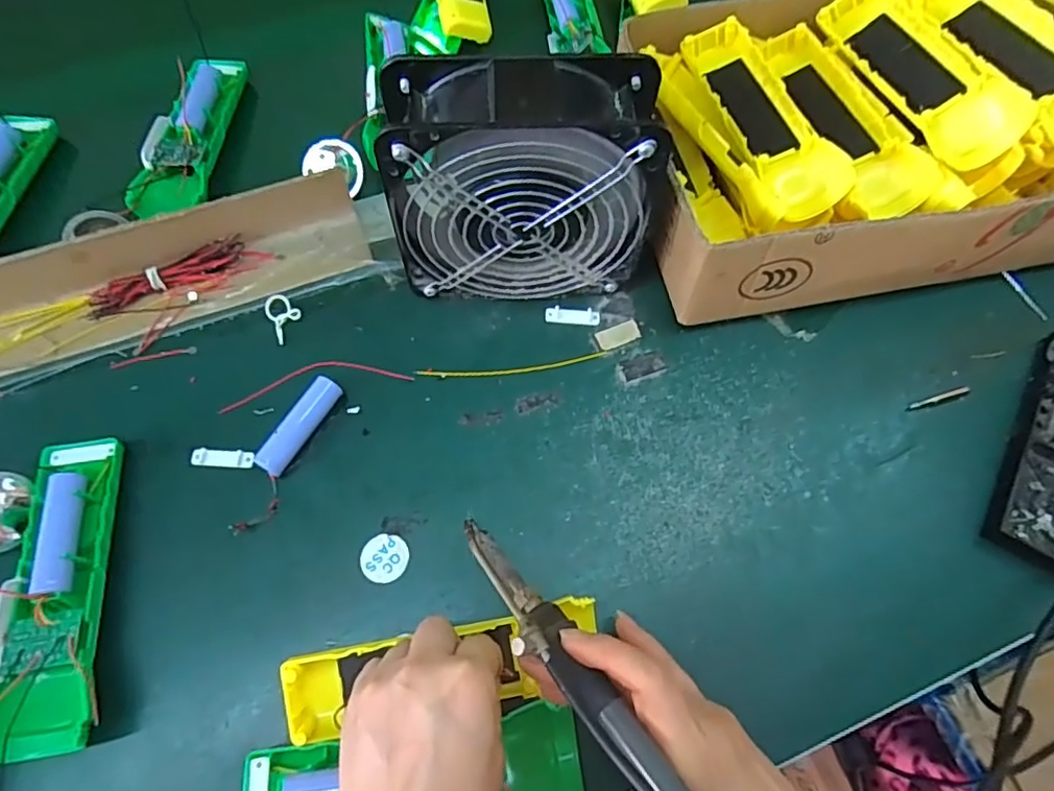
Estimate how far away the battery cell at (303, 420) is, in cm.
38.2
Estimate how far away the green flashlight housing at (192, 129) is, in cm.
47.5
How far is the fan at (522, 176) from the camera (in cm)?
37.6
